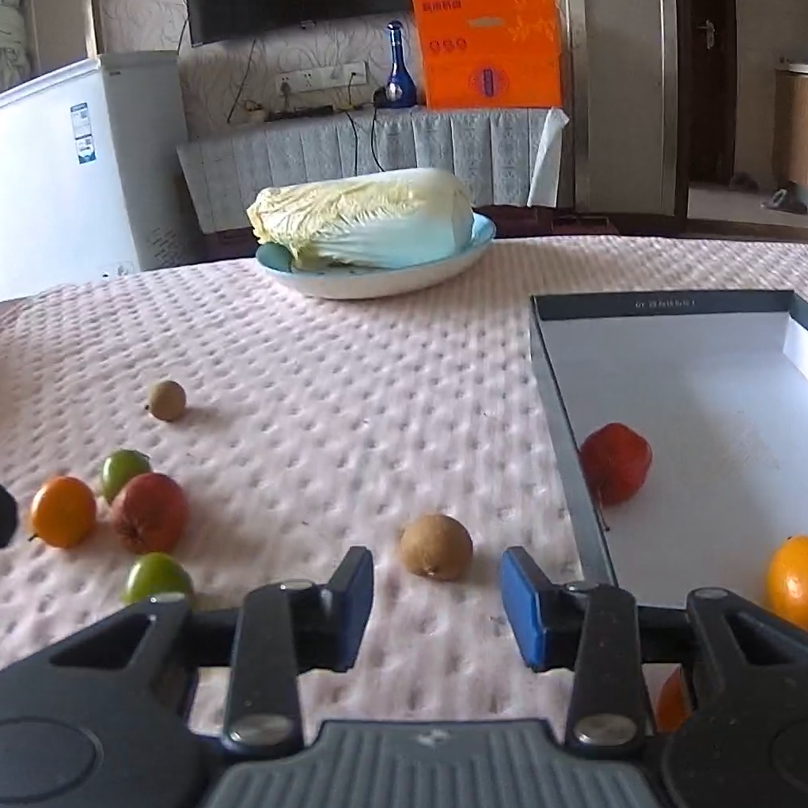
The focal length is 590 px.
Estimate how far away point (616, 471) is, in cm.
21.8
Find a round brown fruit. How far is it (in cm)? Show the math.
Position in the image: (436, 550)
Edge pixels: (401, 538), (472, 554)
Size in pixels = √((472 - 401)² + (554 - 538)²) = 73 px
Actual size ≈ 2.6 cm
Distance = focal length · actual size / size in pixels = 590 · 2.6 / 73 = 21.0 cm
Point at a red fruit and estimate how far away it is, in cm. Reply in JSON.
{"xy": [150, 510], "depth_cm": 21.9}
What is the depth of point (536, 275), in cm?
46.4
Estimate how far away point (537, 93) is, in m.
1.50
